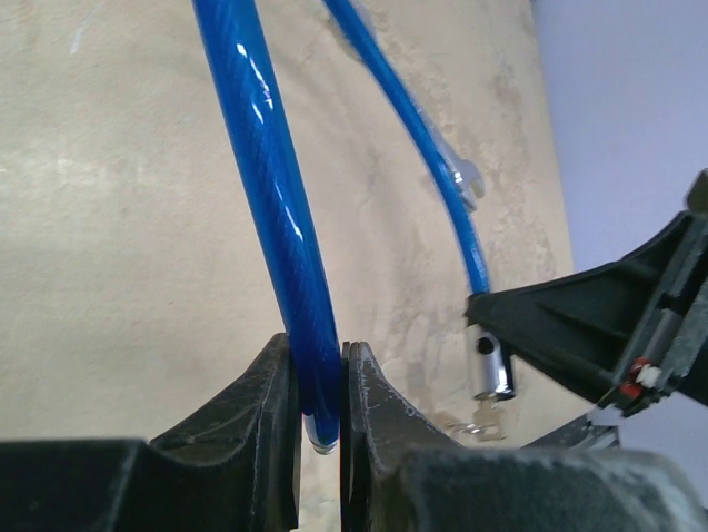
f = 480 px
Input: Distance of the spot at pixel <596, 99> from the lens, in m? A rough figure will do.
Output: ~0.71 m
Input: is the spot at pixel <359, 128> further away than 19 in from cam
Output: no
